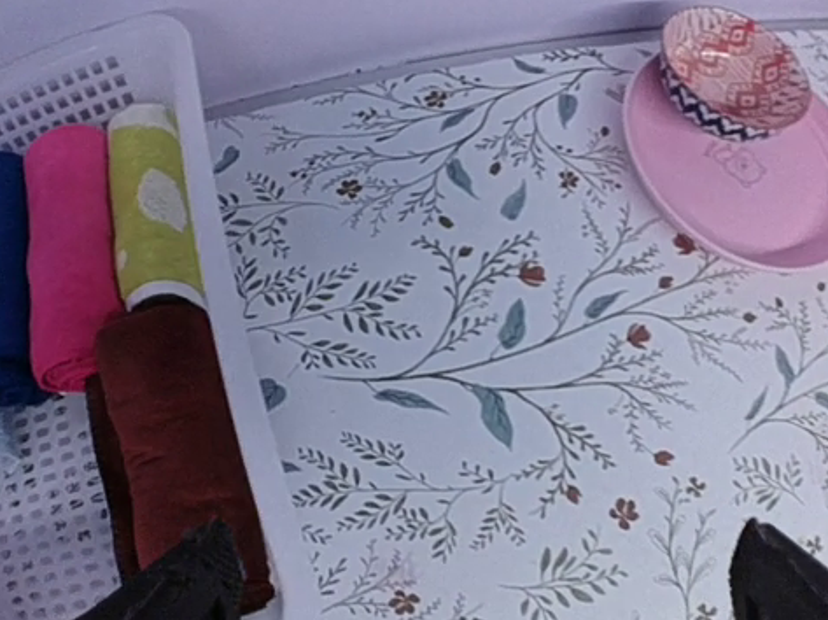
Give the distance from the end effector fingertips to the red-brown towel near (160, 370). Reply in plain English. 210 mm, roughly.
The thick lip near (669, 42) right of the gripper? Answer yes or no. yes
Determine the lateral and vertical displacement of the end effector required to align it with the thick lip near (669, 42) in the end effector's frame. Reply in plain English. Go 130 mm right and 59 mm up.
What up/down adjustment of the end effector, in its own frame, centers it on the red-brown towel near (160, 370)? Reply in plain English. Shift 62 mm down.
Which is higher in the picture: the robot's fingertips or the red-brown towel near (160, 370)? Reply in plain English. In the picture, the red-brown towel near (160, 370) appears higher than the robot's fingertips.
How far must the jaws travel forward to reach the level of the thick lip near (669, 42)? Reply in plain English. Roughly 356 mm ahead of the tips.
